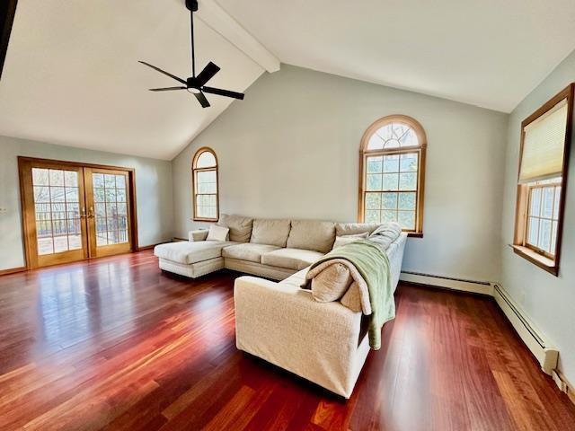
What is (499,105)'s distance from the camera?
2.84m

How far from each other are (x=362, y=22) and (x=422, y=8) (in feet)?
1.86

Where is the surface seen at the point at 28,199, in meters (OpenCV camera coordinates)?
(-4.54, -0.28, 4.29)

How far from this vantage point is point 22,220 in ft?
13.9

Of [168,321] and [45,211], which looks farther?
[45,211]

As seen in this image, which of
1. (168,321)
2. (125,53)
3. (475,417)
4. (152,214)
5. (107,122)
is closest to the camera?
(475,417)

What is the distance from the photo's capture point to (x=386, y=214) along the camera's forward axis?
3824 mm

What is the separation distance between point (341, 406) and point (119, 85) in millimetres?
4809

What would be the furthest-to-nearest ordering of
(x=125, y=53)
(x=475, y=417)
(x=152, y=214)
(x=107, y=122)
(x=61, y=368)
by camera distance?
1. (x=152, y=214)
2. (x=107, y=122)
3. (x=125, y=53)
4. (x=61, y=368)
5. (x=475, y=417)

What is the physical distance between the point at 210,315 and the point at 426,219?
3118mm

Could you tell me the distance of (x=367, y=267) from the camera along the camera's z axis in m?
1.61

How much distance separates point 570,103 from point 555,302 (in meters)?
1.44

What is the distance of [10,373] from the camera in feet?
5.92

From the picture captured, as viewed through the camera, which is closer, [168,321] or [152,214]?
[168,321]

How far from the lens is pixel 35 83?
3250 mm

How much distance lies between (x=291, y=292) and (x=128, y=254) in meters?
5.29

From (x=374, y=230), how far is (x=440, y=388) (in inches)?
82.5

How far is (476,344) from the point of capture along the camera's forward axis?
2186 millimetres

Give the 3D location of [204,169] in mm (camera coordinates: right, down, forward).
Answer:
(-1969, -1096, 5812)

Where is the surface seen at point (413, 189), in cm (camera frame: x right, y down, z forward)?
(185, -39, 360)

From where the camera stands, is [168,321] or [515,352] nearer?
[515,352]

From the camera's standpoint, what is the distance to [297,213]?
4.52m

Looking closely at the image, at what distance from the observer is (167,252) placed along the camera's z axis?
400 cm
